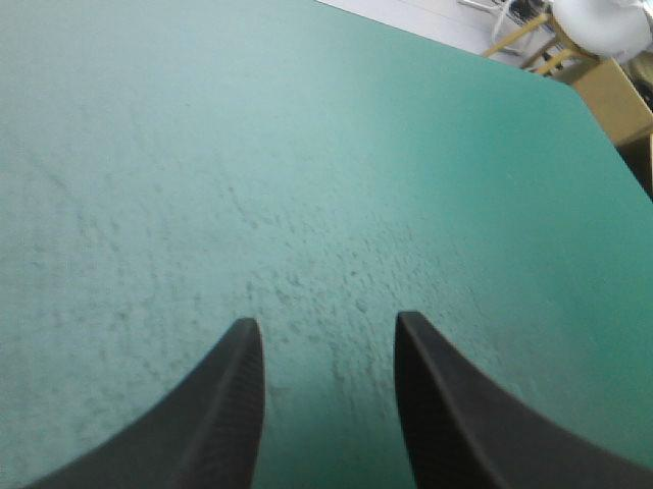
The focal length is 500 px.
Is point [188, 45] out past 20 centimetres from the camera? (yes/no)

yes

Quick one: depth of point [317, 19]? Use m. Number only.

0.549

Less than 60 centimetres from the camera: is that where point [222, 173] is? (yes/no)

yes

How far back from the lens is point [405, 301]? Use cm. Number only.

37.2

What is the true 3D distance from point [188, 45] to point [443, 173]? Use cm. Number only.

26.5

